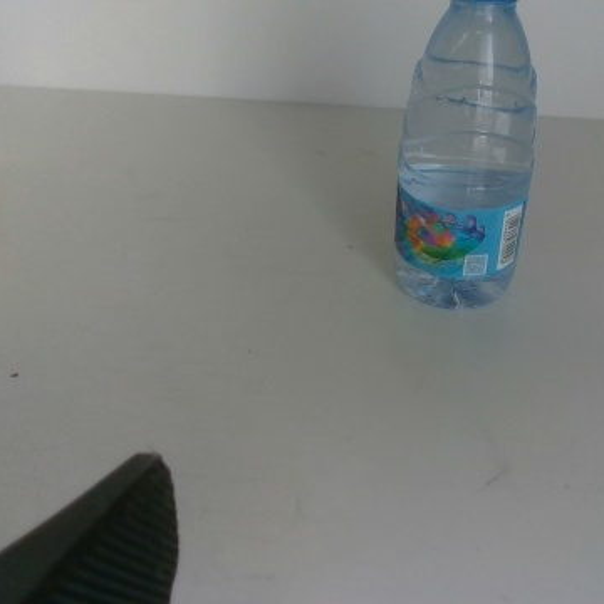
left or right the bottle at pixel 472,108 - Right
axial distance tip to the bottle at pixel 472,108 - 24 centimeters
